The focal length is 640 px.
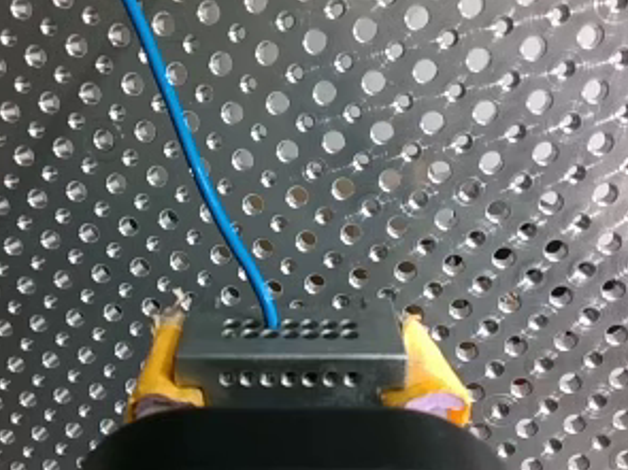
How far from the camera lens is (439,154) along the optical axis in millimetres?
263

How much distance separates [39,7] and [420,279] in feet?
0.652

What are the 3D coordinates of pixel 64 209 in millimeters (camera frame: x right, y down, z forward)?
(-115, -12, 292)

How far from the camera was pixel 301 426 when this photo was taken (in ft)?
0.267

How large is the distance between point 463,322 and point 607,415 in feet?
0.243

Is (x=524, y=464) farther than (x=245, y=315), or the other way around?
(x=524, y=464)

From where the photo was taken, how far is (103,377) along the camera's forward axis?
1.025 ft

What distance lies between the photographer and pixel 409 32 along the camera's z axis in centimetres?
25.3

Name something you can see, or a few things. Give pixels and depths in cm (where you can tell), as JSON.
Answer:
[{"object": "blue cable", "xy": [192, 158]}, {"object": "dark grey connector", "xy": [290, 339], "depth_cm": 11.4}]

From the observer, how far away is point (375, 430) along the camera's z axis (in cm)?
8.1

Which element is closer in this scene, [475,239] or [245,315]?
[245,315]

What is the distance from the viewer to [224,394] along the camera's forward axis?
111 mm

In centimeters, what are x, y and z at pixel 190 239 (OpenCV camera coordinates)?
(-5.6, 0.2, 28.9)

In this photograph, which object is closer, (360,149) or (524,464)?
(360,149)

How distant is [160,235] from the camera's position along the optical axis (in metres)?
0.288

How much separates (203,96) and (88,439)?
0.608 feet

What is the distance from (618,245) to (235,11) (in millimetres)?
180

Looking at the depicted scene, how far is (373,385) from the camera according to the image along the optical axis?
111mm
